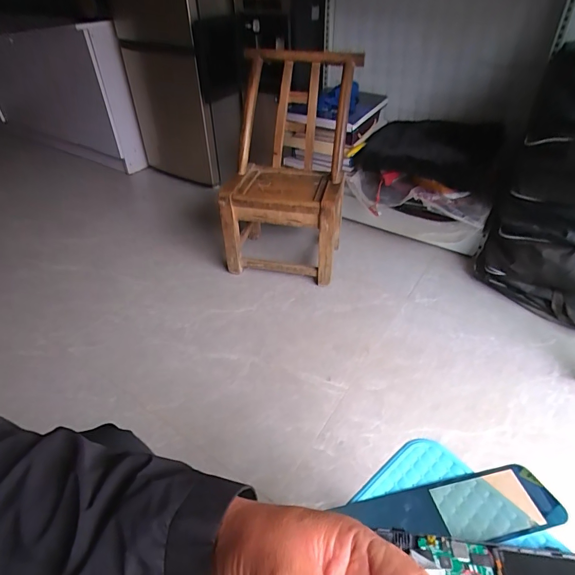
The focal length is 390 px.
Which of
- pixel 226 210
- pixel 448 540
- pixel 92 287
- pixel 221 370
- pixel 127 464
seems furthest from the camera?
pixel 92 287

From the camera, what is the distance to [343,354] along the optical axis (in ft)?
3.87

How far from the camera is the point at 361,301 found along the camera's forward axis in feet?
4.35

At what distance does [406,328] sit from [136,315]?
89.7 centimetres

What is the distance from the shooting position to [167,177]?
209.2 cm

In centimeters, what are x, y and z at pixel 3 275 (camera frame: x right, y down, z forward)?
(-106.4, -4.3, 145.3)

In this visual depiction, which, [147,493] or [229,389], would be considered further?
[229,389]

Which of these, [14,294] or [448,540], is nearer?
[448,540]

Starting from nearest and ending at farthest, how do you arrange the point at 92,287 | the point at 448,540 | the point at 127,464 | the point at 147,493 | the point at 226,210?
the point at 147,493
the point at 127,464
the point at 448,540
the point at 226,210
the point at 92,287

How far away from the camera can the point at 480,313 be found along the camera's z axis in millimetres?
1287

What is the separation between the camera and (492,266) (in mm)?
1321

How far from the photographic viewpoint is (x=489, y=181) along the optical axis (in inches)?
53.47

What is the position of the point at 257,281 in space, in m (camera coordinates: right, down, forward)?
(-0.110, -0.024, 1.450)

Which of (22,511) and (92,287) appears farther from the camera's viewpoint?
(92,287)

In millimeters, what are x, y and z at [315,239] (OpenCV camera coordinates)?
(112, -194, 1587)

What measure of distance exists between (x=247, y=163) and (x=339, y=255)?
0.51 m

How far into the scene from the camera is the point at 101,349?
3.967 feet

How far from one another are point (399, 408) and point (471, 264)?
0.71 m

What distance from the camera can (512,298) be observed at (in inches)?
52.74

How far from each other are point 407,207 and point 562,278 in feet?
1.76

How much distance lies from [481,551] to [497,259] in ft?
3.69

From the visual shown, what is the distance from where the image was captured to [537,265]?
1.16 meters

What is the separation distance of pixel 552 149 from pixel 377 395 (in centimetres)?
80.6
